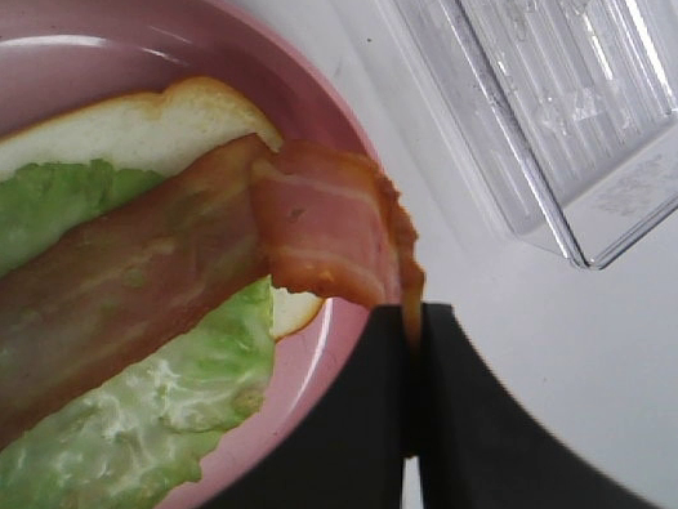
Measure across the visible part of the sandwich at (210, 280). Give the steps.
Actual size ≈ 12.4 cm
Opposite edges: (210, 79), (210, 450)
Size in the image = 450 − 79 = 371 px
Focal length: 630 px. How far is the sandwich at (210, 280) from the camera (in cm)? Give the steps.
Depth = focal length × actual size / size in the image = 630 × 12.4 / 371 = 21.1 cm
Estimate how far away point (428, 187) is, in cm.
27.5
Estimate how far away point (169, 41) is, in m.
0.216
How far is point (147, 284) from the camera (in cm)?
19.7
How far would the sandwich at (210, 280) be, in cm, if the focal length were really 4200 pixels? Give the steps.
Depth = focal length × actual size / size in the image = 4200 × 12.4 / 371 = 140.4 cm
